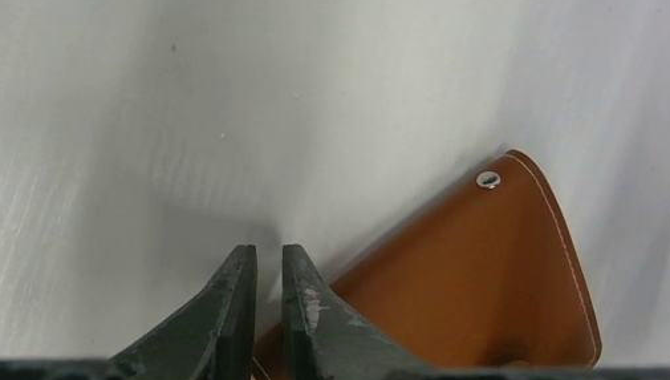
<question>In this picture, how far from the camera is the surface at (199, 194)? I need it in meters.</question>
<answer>Its depth is about 0.143 meters.</answer>
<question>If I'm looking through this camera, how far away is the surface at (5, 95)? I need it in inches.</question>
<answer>About 4.7 inches.</answer>
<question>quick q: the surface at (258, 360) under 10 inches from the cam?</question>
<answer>Yes</answer>
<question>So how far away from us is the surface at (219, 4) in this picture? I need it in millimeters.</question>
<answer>Estimated at 140 millimeters.</answer>
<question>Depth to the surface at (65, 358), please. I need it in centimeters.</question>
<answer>13.1 centimeters.</answer>
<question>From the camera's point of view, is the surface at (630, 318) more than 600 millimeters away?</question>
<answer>No</answer>
